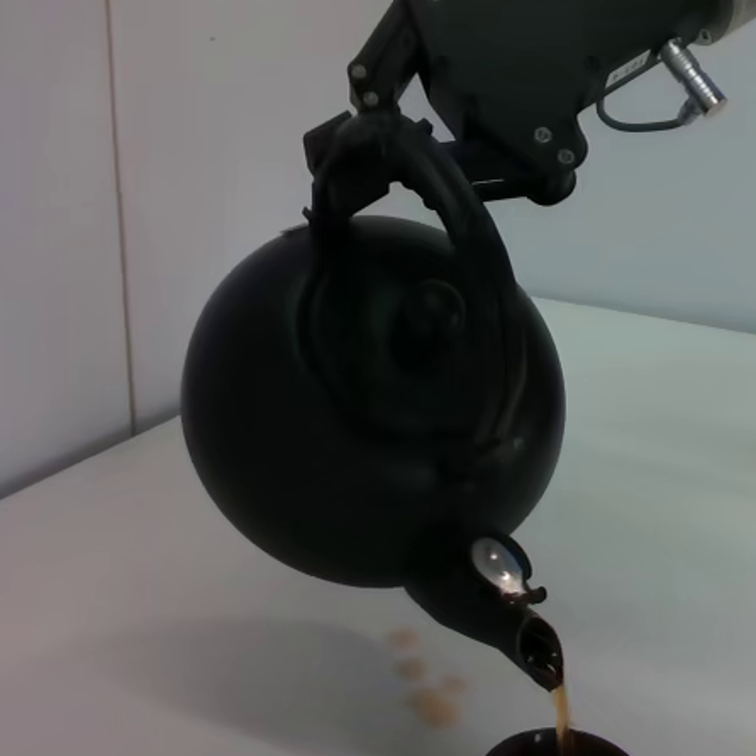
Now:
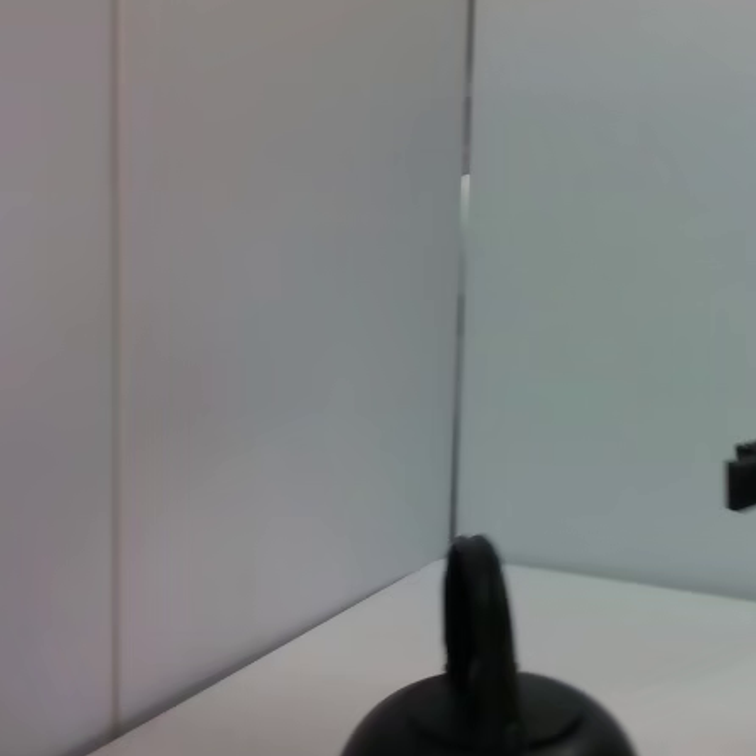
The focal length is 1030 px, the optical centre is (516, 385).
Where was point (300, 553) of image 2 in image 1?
hidden
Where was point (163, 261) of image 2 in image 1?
out of view
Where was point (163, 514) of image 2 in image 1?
[169, 213]
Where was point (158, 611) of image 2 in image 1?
[168, 314]
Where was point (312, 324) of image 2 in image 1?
[321, 15]
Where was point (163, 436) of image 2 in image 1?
[164, 127]
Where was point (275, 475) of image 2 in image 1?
[284, 183]
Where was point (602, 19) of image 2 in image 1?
out of view
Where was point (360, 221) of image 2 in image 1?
out of view
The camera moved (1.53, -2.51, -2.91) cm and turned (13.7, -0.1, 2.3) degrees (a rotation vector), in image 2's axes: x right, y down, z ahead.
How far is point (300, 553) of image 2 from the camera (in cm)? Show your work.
Same point in image 1: hidden, so can't triangulate
Depth ≈ 75.3 cm
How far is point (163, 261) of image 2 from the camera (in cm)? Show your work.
Same point in image 1: out of view, so can't triangulate
Depth ≈ 59.9 cm
